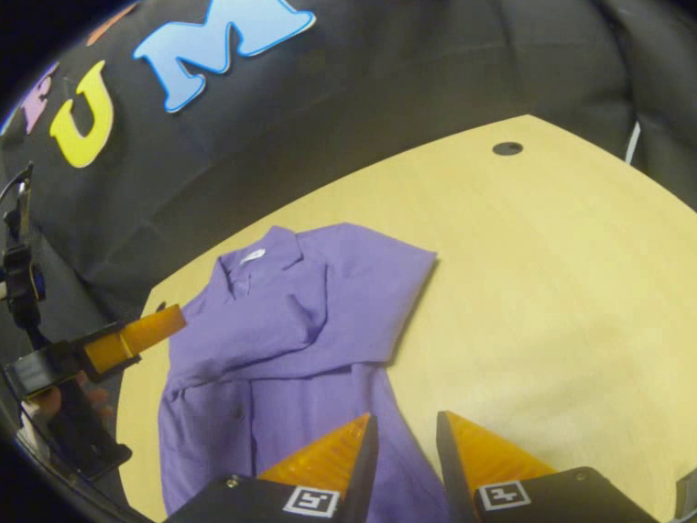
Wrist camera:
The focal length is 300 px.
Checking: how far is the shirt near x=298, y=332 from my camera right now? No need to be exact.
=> Around 30 cm.
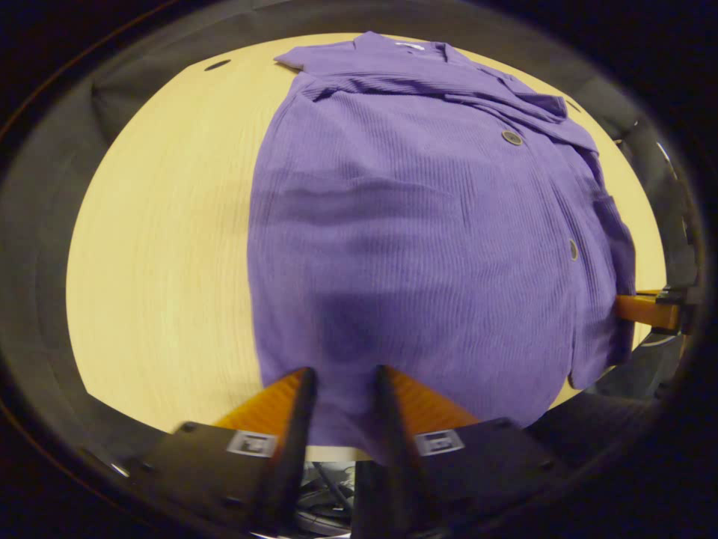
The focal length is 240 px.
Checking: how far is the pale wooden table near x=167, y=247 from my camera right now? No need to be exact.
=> Around 15 cm.
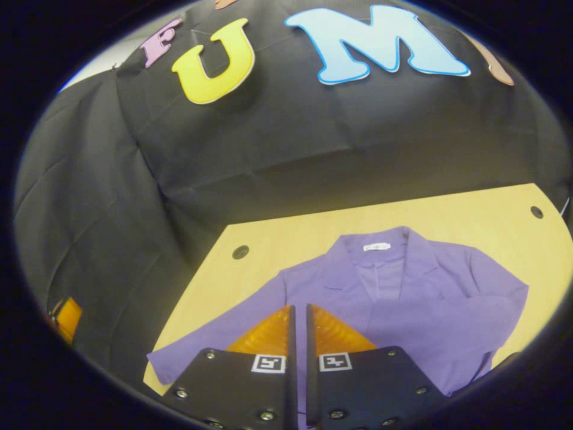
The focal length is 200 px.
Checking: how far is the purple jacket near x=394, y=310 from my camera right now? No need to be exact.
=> Around 22 cm.
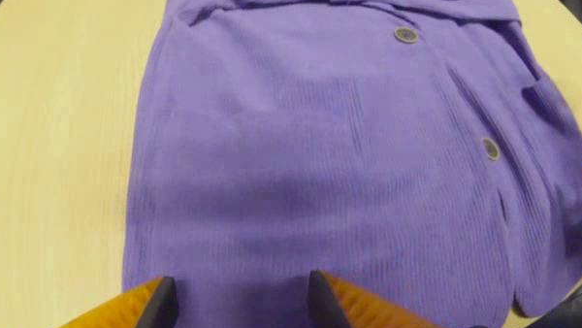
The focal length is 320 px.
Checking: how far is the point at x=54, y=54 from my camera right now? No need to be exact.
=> Around 24 cm.
